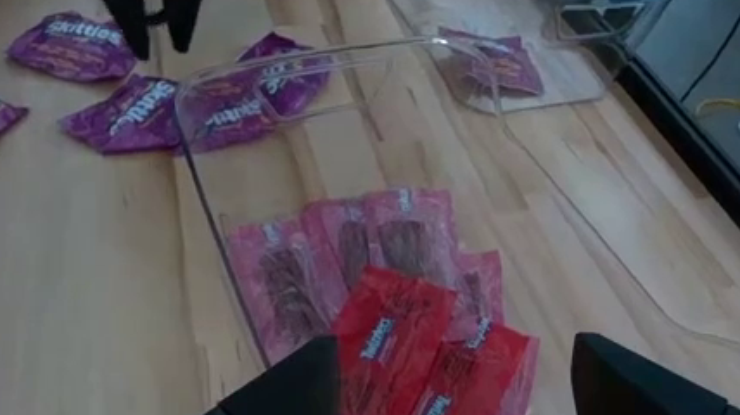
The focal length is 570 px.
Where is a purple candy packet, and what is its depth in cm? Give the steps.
Location: (127, 125)
Edges: (62, 118), (173, 110)
Size in pixels = sqrt((173 - 62)**2 + (118 - 110)**2) = 111 px
Real size ~ 7.2 cm
Distance = focal length * real size / size in pixels = 570 * 7.2 / 111 = 37.0 cm
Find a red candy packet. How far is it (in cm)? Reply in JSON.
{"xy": [395, 317], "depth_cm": 29.7}
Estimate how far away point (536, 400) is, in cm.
30.5
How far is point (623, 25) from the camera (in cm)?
52.3
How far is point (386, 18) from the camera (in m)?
0.51
